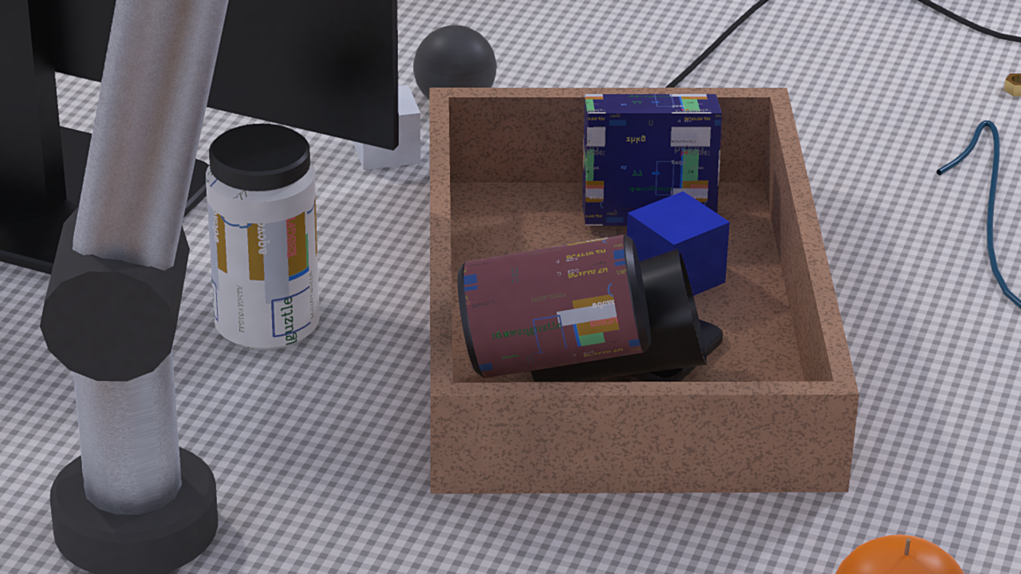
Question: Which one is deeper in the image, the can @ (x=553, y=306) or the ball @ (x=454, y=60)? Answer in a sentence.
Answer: The ball is more distant.

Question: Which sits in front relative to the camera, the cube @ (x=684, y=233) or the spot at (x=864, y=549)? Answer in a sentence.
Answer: That would be the spot at (x=864, y=549).

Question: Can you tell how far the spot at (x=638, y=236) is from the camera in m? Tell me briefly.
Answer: About 1.79 metres from the camera.

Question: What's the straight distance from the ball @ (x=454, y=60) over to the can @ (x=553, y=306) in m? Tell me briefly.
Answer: roughly 0.43 metres

